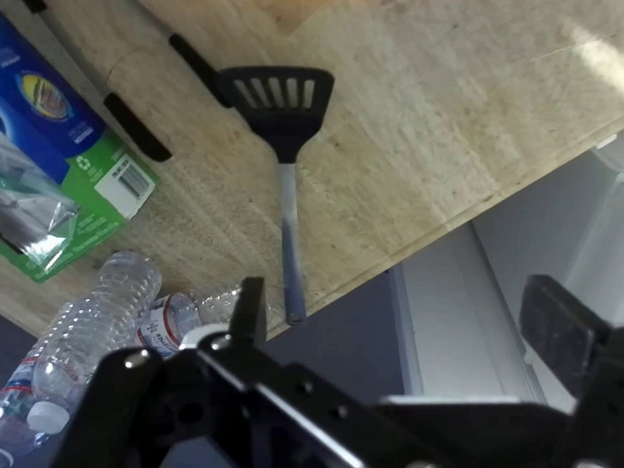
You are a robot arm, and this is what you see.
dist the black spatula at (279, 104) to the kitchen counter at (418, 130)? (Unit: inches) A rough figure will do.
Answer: 5 inches
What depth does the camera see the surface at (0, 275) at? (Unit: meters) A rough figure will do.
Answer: 0.54 meters
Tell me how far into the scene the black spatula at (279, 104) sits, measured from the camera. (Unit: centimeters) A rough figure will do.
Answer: 39 centimeters
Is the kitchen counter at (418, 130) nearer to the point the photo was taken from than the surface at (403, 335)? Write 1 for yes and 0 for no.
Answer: 1
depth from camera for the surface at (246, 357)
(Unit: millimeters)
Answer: 108 millimeters
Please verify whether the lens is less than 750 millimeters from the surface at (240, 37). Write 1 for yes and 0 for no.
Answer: 1
